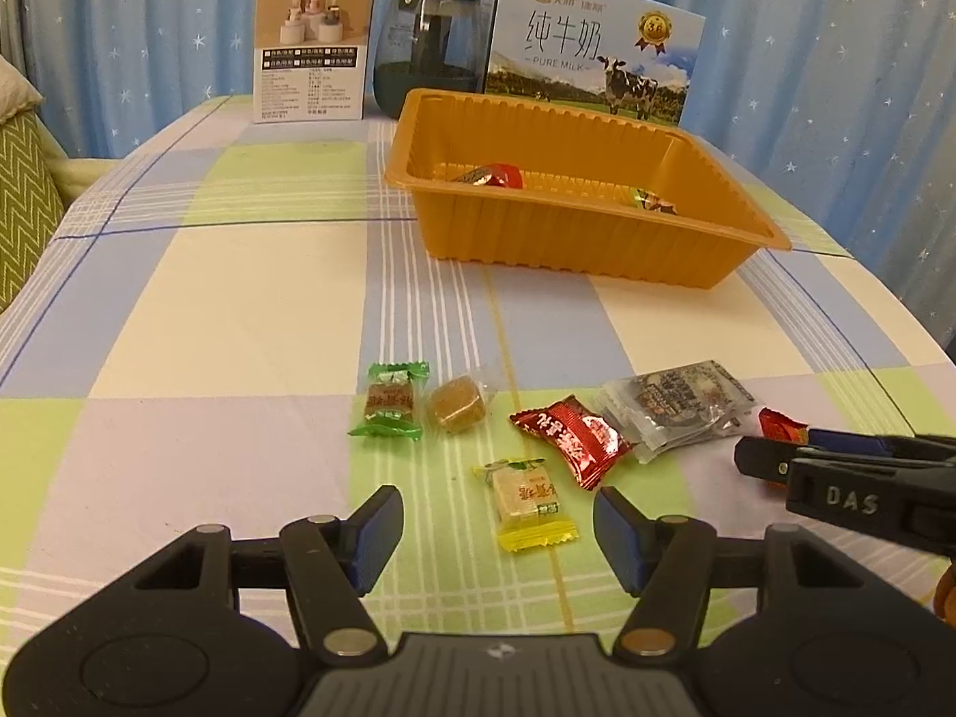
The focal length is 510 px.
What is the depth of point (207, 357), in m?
0.233
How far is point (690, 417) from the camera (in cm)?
22.5
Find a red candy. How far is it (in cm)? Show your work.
Position in the image: (587, 441)
Opposite edges: (544, 408), (609, 468)
Span in pixels = sqrt((609 - 544)^2 + (468 - 408)^2) = 88 px
Physical span ≈ 3.9 cm
Depth = focal length * physical span / span in pixels = 510 * 3.9 / 88 = 22.6 cm
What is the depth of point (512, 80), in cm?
53.8
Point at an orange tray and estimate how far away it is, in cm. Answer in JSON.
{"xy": [579, 160], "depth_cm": 44.3}
